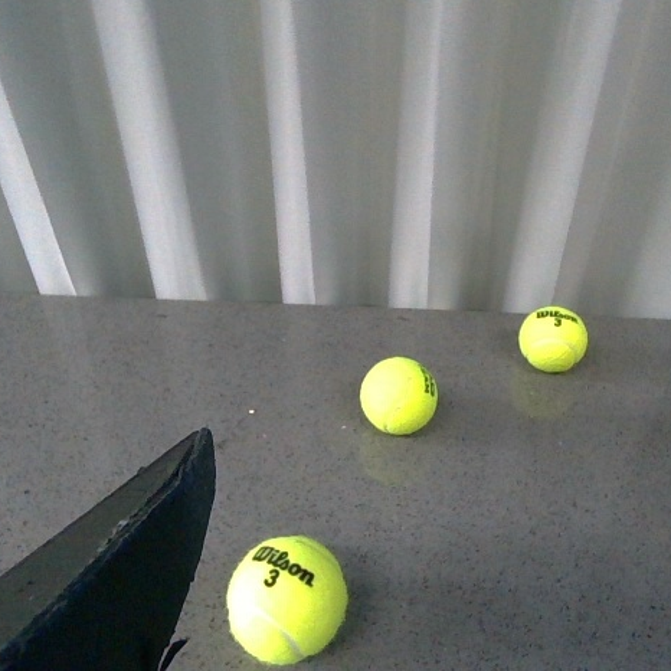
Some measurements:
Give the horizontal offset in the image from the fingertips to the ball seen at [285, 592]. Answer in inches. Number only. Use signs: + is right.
-2.6

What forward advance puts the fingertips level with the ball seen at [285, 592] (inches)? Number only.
4.6

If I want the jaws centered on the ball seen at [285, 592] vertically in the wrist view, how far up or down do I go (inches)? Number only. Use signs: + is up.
-7.9

